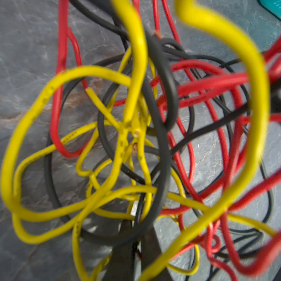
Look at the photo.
So is the spot at <10, 131> further from the camera than 0.1 m, would you say? Return a boolean.

false

Depth reading at the spot at <55, 34>?

0.082 m

Depth reading at the spot at <75, 161>?

0.088 m

What's the camera's distance to the spot at <55, 30>?

0.082 m

Depth estimate for the spot at <112, 256>, please.

0.065 m

